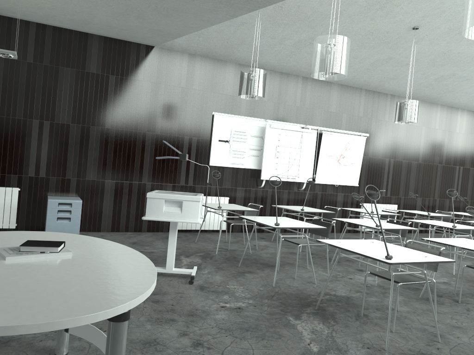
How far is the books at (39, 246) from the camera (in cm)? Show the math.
Opposite edges: (19, 246), (64, 247)
Real size ≈ 22.4 cm
Size in the image = √((64 − 19)² + (247 − 246)²) = 45 px
Focal length ≈ 410 px
Distance from the camera = focal length × real size / size in the image = 410 × 22.4 / 45 = 204.1 cm
